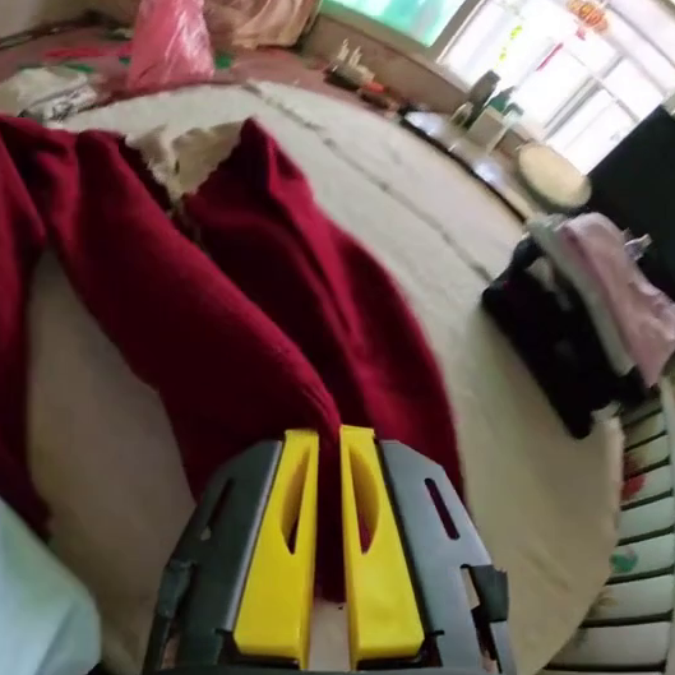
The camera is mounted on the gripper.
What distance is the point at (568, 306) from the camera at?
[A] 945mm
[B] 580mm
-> B
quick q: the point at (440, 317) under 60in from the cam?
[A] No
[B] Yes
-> B
